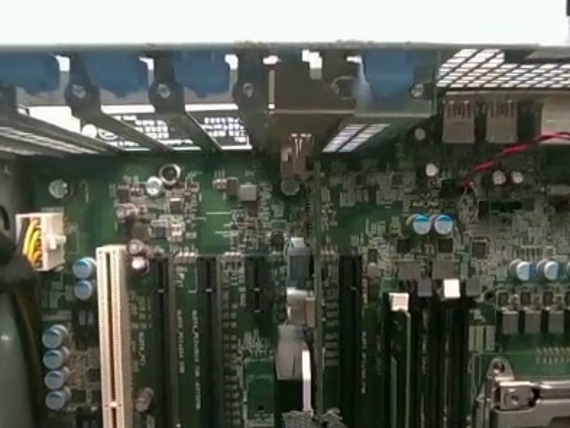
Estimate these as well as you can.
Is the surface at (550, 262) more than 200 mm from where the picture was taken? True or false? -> true
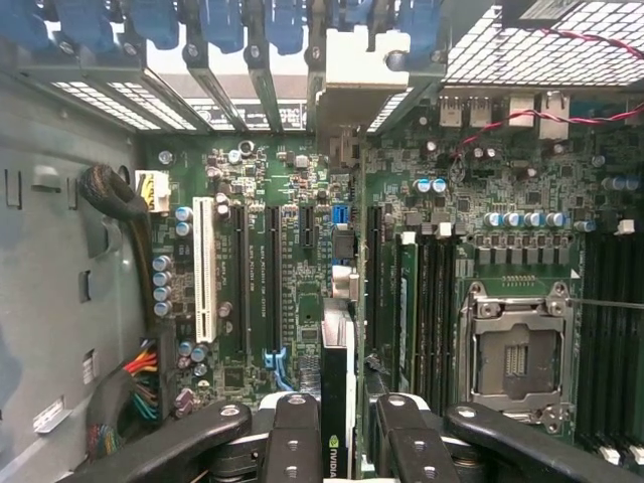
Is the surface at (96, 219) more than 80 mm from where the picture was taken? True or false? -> true
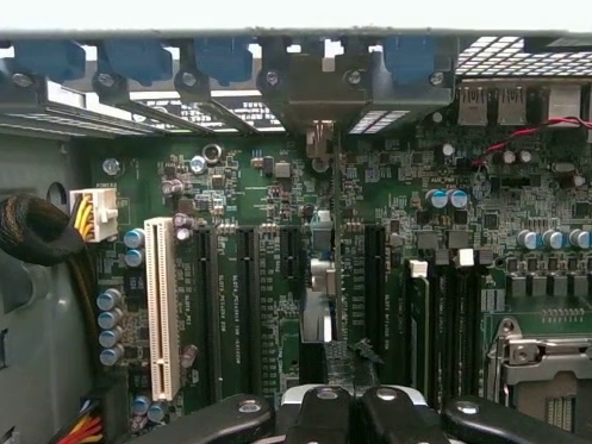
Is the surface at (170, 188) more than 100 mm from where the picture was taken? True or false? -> true
